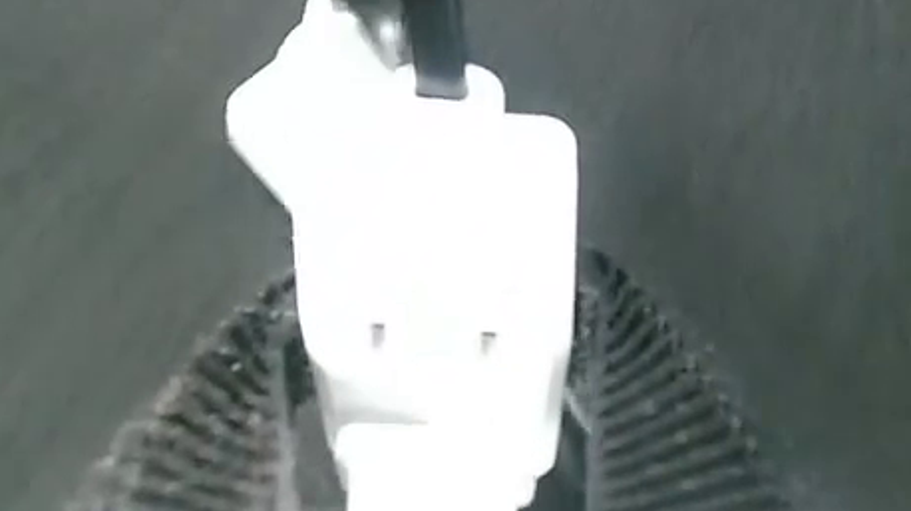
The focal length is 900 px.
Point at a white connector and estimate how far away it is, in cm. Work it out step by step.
Pixel: (434, 207)
Edges: (304, 336), (574, 261)
Apparent size = sqrt((574 - 304)^2 + (336 - 261)^2) = 280 px
True size: about 3.2 cm
Distance = focal length * true size / apparent size = 900 * 3.2 / 280 = 10.3 cm
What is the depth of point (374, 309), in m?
0.104
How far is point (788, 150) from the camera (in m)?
0.181
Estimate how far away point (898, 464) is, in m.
0.175
